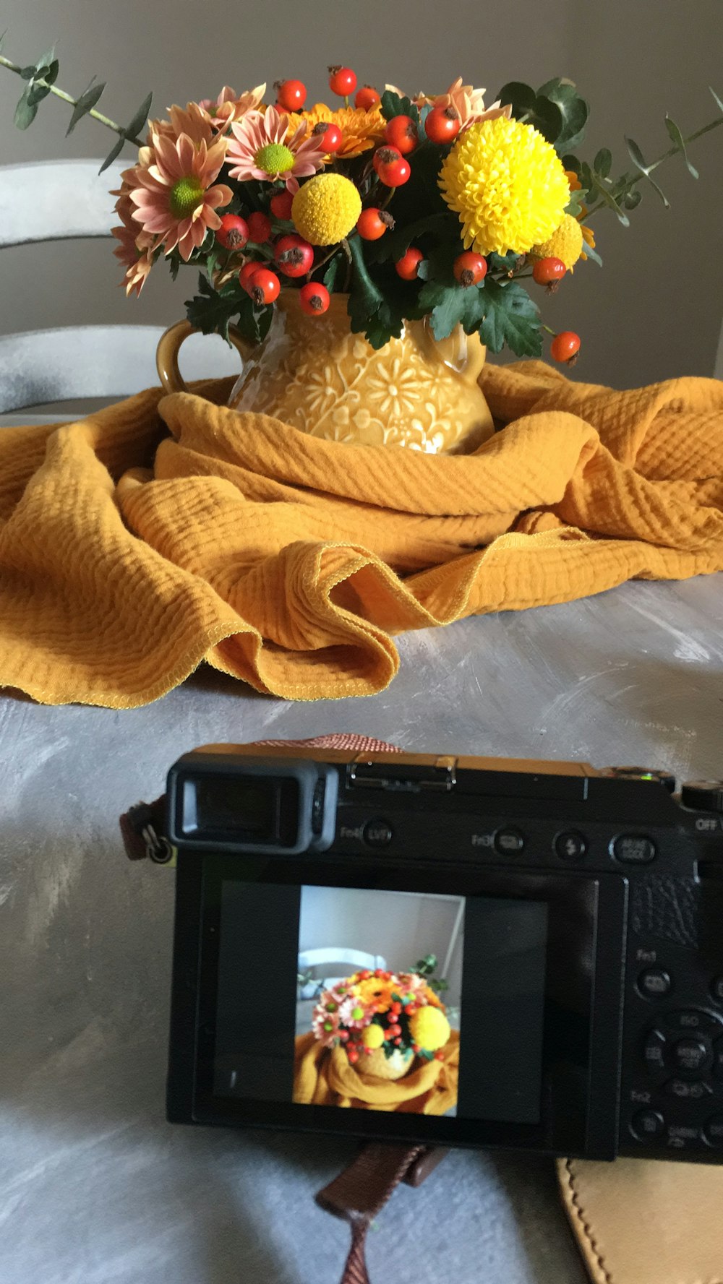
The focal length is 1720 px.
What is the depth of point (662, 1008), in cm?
48.6
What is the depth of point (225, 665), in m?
0.81
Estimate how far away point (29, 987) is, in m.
0.57
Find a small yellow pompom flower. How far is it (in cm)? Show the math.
Position in the image: (504, 185)
Opposite edges: (483, 121), (524, 252)
Apparent span = sqrt((524 - 483)^2 + (252 - 121)^2) = 137 px
Actual span: about 7.0 cm
Distance from the camera = focal length * actual span / apparent span = 1720 * 7.0 / 137 = 87.9 cm
